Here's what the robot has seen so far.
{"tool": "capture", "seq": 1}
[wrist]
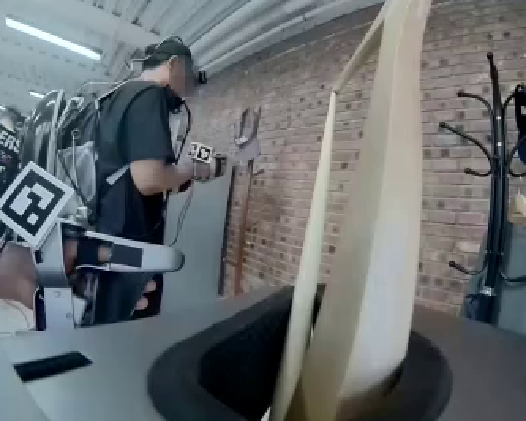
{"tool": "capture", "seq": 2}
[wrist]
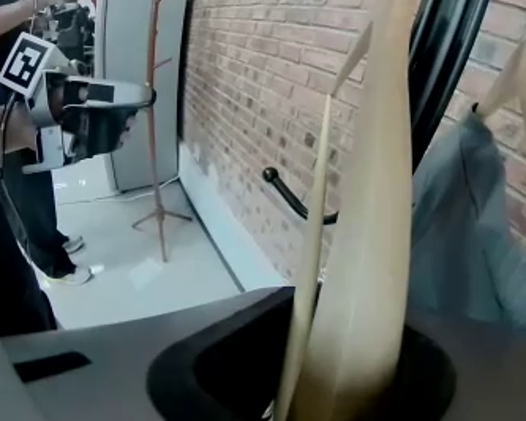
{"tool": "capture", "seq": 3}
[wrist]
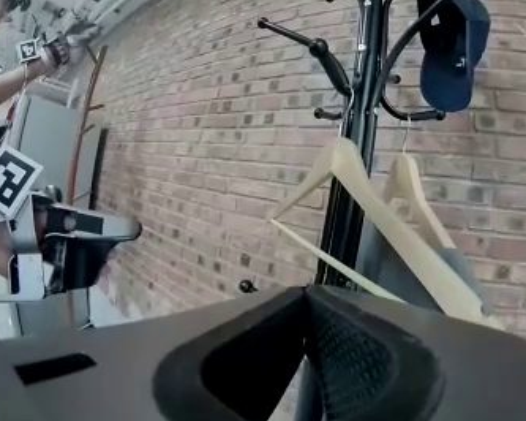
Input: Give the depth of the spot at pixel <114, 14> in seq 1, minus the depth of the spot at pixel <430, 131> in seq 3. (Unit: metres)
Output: 1.52 m
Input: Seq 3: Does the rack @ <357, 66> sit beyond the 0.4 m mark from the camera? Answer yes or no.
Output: No
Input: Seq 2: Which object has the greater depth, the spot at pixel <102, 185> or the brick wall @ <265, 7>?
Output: The spot at pixel <102, 185>
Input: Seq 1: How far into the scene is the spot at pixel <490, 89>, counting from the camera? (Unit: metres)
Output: 0.67 m
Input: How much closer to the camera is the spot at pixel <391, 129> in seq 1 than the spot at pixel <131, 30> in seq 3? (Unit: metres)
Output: 1.47 m
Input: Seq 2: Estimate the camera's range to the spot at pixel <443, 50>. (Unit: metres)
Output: 0.12 m
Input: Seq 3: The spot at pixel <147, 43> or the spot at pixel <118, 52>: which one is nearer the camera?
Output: The spot at pixel <147, 43>
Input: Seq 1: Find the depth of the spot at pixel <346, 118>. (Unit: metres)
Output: 1.25 m
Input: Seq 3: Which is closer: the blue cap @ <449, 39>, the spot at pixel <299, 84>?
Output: The blue cap @ <449, 39>
